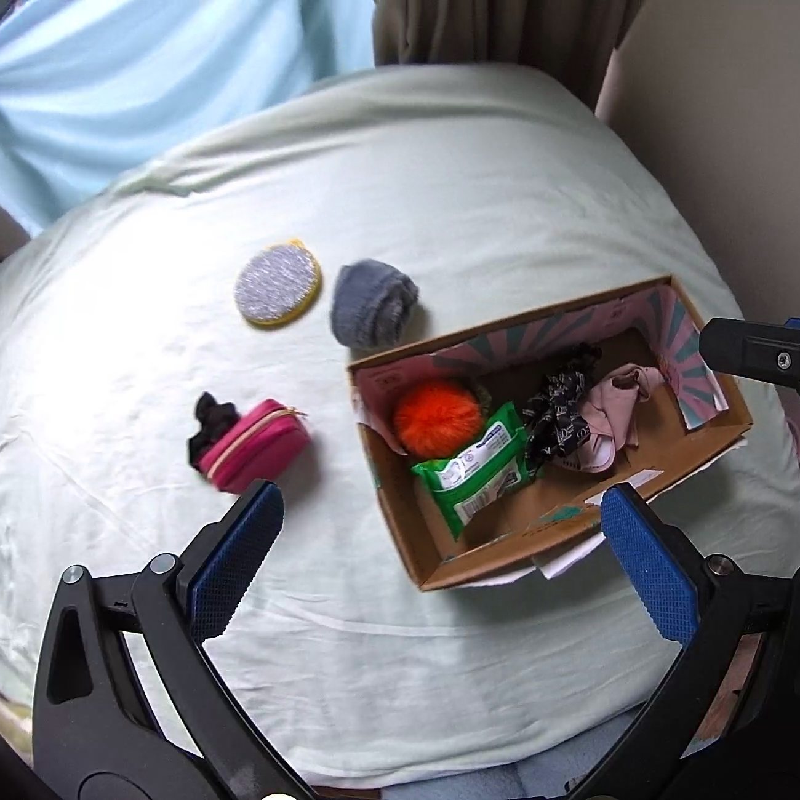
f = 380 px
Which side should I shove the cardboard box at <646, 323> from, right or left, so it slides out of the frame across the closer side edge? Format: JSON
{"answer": "left"}
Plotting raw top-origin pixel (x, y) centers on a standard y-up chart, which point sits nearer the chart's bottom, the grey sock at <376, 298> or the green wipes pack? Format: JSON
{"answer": "the grey sock"}
